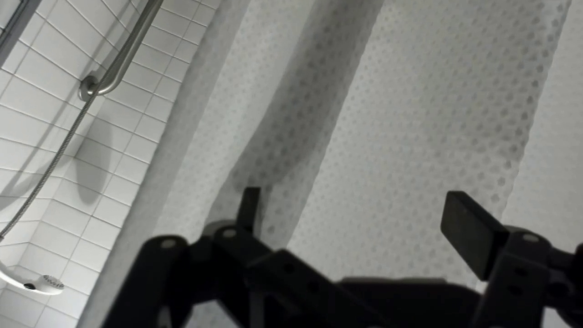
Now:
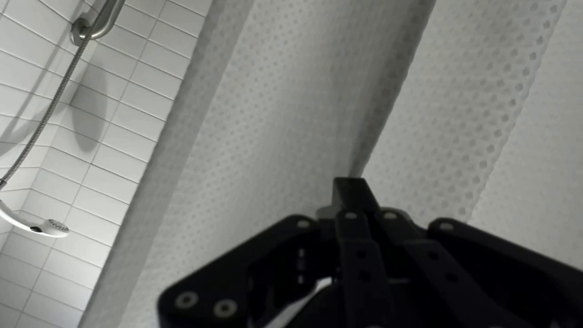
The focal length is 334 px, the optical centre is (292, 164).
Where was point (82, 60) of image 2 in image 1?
[88, 114]
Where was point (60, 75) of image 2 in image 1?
[66, 129]
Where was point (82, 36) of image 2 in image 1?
[89, 92]
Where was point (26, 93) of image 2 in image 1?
[31, 147]
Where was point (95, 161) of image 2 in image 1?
[96, 213]
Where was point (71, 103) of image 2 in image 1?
[76, 156]
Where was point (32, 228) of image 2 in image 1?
[25, 285]
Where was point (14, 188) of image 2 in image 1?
[12, 242]
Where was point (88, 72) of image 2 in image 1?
[94, 125]
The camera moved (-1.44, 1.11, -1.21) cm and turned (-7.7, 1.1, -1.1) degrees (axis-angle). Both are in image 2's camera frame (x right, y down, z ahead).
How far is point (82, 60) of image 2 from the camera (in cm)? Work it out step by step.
Same point in image 1: (88, 114)
Lens distortion: small
Without the rotation = (88, 114) rotated by (7.7, -1.1, 1.1) degrees = (74, 62)
Disparity in x = 74 - 82 = -8 px, too small to triangulate
Depth ≈ 104.5 cm
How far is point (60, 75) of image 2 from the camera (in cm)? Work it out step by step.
Same point in image 1: (66, 129)
Lens distortion: small
Without the rotation = (66, 129) rotated by (7.7, -1.1, 1.1) degrees = (52, 77)
Disparity in x = 52 - 60 = -8 px, too small to triangulate
Depth ≈ 96.5 cm
